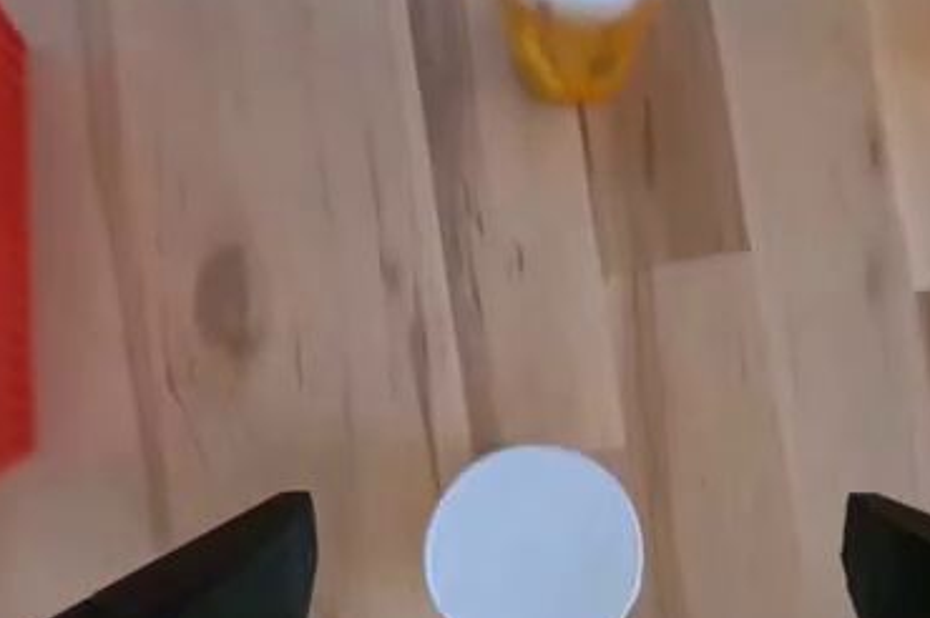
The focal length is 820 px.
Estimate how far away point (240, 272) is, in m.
0.235
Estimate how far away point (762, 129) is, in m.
0.235
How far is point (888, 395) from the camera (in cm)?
23.1
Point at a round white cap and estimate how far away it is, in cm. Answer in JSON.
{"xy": [536, 548], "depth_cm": 16.5}
